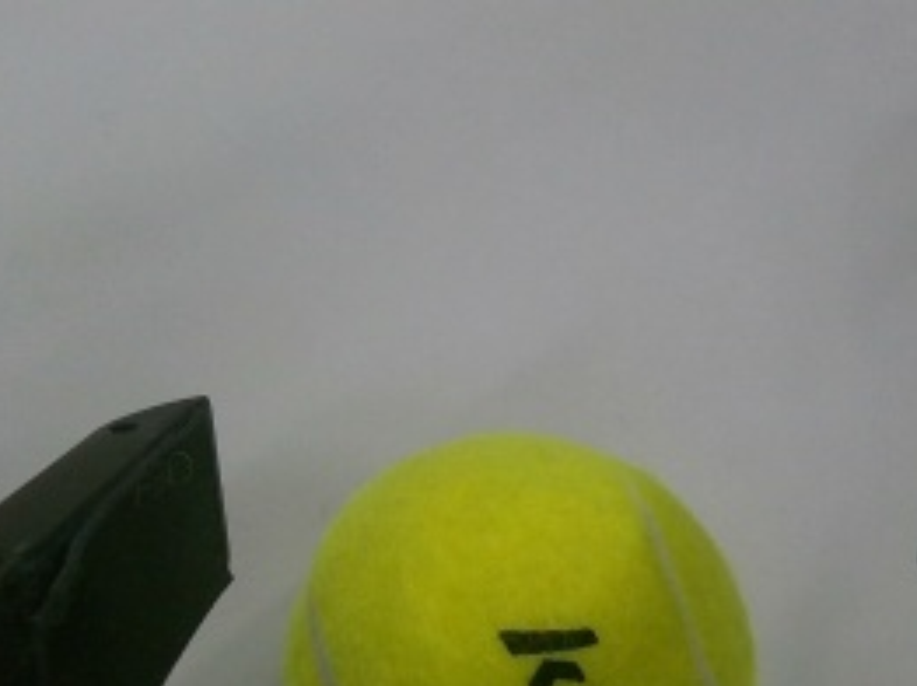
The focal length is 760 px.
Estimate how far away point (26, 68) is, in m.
0.18
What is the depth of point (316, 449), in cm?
15.3
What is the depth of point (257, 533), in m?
0.14
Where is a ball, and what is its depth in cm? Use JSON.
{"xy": [523, 673], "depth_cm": 8.0}
